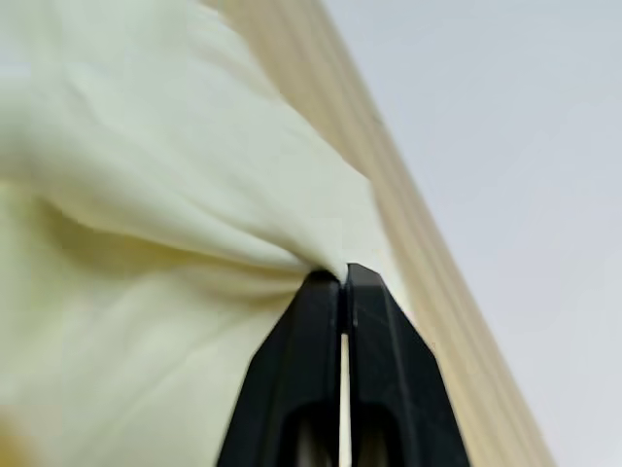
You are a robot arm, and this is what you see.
Question: how far away is the point at (263, 125) from the camera in this shot
Answer: 19.5 centimeters

Question: depth of the point at (79, 343)
Answer: 14.5 centimeters

Question: Which is closer to where the photo was taken from, the point at (23, 113) or the point at (21, 68)?
Answer: the point at (23, 113)

Question: Between the point at (38, 414) and the point at (79, 343), how far is it?
Answer: 3.3 centimeters

